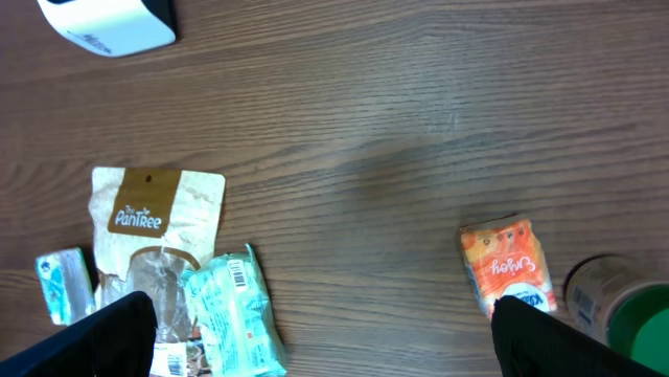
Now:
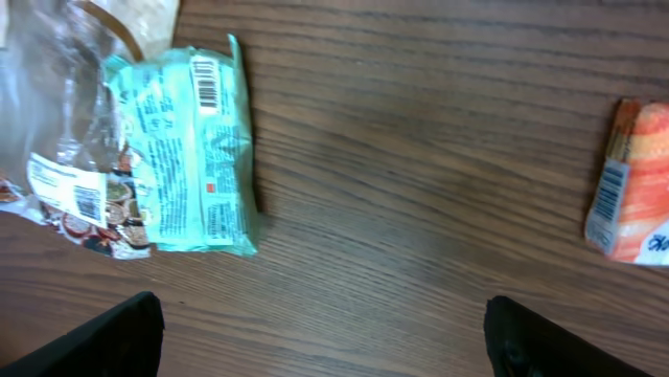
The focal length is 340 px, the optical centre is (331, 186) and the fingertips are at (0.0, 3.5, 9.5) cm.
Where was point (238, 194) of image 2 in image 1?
[267, 335]
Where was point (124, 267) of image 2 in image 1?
out of view
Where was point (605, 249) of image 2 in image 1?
[486, 314]
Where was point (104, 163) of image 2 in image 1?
[183, 336]
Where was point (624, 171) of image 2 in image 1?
[471, 268]
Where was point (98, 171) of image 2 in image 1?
[180, 341]
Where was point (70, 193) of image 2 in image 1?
[165, 360]
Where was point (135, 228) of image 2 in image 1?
[205, 375]
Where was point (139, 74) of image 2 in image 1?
[200, 278]
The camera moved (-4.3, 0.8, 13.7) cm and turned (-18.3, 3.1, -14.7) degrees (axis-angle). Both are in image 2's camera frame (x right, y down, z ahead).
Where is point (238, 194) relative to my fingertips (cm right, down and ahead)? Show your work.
Match in image 1: (267, 335)
Lens distortion: small
Without the rotation = (267, 335) rotated by (18.3, -3.1, 14.7) degrees = (233, 199)
Shift in x = 233 - 238 = -5 px, too small to triangulate
Estimated depth: about 19.2 cm
Right of the camera = (x - centre x) * depth / focal length = (238 - 331) * 19.2 / 340 = -5.3 cm
Down from the camera = (y - centre y) * depth / focal length = (194 - 186) * 19.2 / 340 = 0.5 cm
Offset = (right, down, depth) - fingertips = (-5.3, 0.5, 19.2) - (0.0, 3.5, 9.5) = (-5.3, -3.0, 9.7) cm
Is that point where the fingertips would close? no
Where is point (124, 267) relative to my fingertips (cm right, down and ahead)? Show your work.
Match in image 1: out of view, so can't triangulate
Estimated depth: about 27.0 cm
Right of the camera: about -16.6 cm
Down from the camera: about 6.5 cm
Offset = (right, down, depth) - fingertips = (-16.6, 6.5, 27.0) - (0.0, 3.5, 9.5) = (-16.6, 3.0, 17.5) cm
Is that point where the fingertips would close? no
